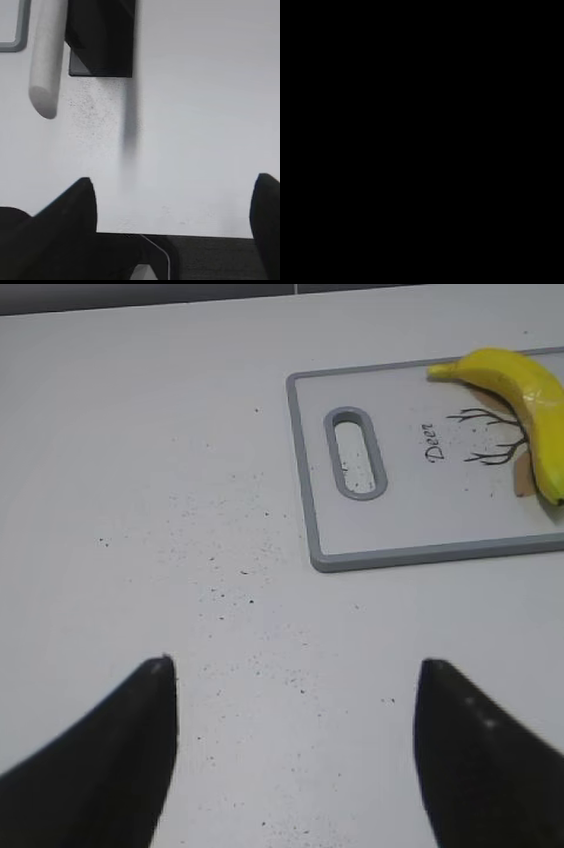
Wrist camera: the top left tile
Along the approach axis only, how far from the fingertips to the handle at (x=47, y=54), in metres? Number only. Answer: 0.142
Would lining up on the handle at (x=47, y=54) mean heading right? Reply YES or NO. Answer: NO.
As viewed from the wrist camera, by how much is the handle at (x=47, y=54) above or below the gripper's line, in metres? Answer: up: 0.032
